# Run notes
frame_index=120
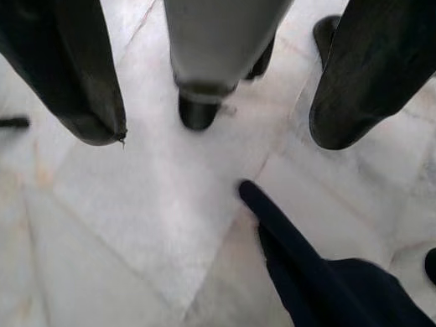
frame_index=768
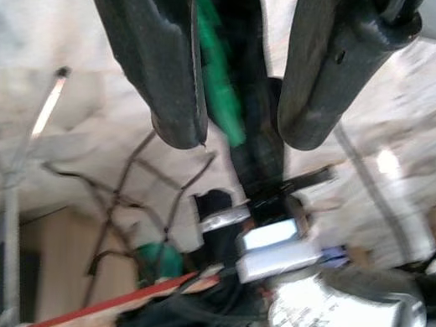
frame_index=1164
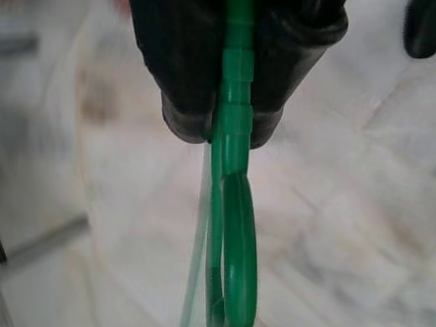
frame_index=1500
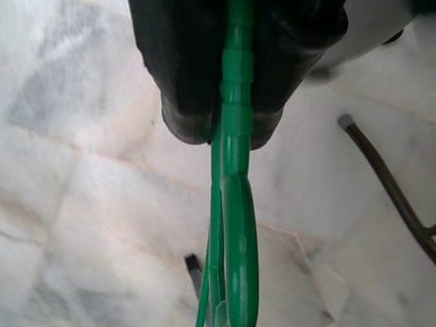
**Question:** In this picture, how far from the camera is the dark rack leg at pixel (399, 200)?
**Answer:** ~598 mm.

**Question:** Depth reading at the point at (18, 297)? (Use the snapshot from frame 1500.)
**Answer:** ~592 mm.

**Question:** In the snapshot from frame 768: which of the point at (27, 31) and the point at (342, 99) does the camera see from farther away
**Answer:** The point at (27, 31).

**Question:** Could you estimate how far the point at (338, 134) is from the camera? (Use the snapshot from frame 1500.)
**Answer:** ~591 mm.

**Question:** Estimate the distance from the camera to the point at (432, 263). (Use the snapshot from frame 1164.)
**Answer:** ~716 mm.

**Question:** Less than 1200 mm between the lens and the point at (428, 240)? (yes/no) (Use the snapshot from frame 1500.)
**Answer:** Yes.

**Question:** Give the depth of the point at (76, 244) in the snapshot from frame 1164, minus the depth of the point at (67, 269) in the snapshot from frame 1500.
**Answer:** 234 mm.

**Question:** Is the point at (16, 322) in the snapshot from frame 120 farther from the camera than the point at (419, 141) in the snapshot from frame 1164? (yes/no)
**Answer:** No.

